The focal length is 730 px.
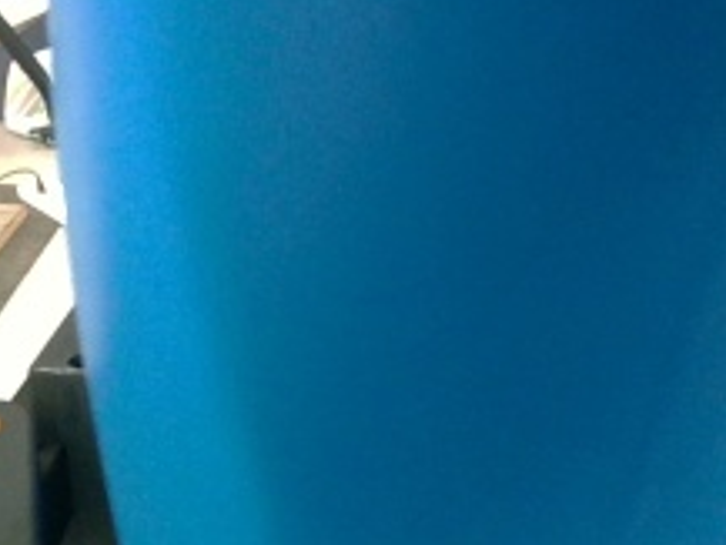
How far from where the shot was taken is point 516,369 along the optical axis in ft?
0.165

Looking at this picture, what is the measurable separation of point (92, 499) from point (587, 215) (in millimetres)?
66

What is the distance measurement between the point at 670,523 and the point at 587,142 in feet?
0.103

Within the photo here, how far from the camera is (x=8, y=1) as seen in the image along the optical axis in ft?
7.118

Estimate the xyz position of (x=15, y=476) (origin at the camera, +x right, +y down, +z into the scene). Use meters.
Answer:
(-0.035, 0.020, 0.070)

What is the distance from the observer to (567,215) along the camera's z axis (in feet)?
0.150

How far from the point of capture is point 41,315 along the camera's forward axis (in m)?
1.425

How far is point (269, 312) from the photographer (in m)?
0.050

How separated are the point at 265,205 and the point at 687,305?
0.028m

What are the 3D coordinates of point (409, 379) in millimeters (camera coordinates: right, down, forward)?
(3, 7, 51)

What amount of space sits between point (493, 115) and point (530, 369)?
18 millimetres

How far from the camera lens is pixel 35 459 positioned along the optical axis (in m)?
0.074

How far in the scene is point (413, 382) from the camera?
51mm

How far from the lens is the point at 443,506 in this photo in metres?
0.055

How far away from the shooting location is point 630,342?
0.163 ft

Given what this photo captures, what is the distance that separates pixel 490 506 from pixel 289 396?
0.056 feet

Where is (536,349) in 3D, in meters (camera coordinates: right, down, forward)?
(0.011, 0.005, 0.049)
